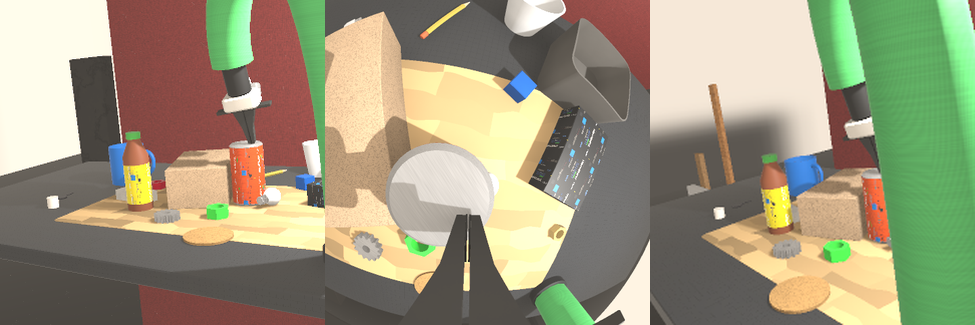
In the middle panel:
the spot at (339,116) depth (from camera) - 0.098 m
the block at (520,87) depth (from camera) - 0.186 m
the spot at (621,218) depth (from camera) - 0.314 m
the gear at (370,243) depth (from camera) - 0.176 m
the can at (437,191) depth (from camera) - 0.085 m
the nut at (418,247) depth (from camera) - 0.196 m
